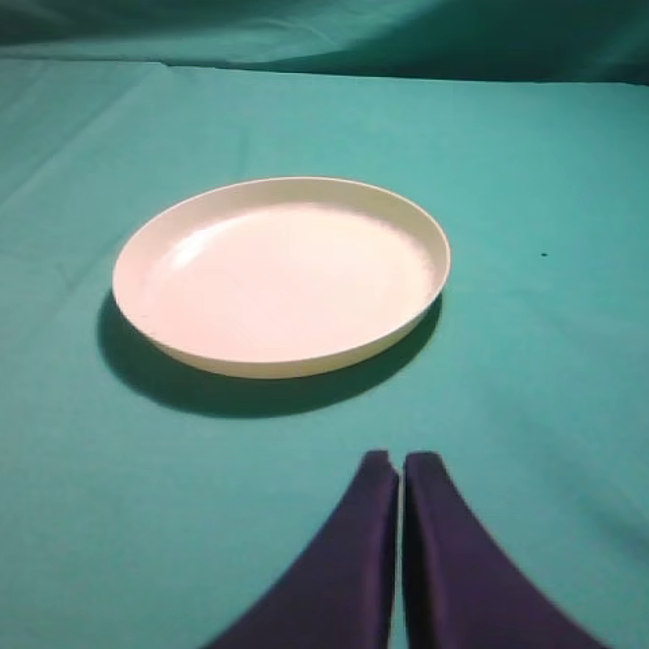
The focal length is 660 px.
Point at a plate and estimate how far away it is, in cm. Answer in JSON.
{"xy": [280, 275], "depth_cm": 38.5}
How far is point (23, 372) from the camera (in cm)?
32.0
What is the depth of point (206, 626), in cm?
22.4
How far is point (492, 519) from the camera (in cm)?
25.9
